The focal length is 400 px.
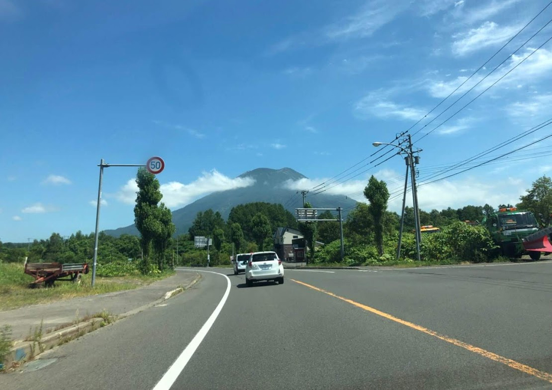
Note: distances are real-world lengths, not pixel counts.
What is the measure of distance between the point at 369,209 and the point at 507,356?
3527 centimetres

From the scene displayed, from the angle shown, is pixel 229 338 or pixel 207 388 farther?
pixel 229 338

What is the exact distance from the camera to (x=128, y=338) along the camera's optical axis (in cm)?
823

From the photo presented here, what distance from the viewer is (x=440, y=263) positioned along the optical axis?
96.3 feet

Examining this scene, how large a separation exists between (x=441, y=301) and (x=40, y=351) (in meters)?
9.28

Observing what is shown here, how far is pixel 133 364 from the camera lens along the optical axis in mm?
6113

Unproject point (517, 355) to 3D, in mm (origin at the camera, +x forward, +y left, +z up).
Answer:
(5496, -3286, -2181)

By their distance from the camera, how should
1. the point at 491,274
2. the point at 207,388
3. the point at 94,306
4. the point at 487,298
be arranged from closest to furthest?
1. the point at 207,388
2. the point at 487,298
3. the point at 94,306
4. the point at 491,274

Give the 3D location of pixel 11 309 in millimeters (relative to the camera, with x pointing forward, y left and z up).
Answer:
(12266, 8026, -3467)

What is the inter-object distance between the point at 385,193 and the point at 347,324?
32.2 meters

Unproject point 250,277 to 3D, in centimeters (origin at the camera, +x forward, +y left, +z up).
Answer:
(2003, 125, -410)

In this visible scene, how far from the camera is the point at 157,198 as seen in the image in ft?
106

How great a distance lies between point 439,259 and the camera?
1283 inches

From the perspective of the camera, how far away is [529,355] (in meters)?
5.46

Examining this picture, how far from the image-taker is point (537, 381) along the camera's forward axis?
4488 mm

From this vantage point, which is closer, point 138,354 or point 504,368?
point 504,368

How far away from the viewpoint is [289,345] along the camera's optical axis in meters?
6.79

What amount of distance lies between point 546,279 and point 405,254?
24174mm

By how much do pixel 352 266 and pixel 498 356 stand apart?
31.7 meters

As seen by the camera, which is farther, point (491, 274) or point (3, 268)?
point (3, 268)

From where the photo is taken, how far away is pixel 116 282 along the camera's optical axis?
23812 mm

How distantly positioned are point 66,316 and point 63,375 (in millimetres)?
5611

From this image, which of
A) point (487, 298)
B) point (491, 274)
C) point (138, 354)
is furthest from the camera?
point (491, 274)
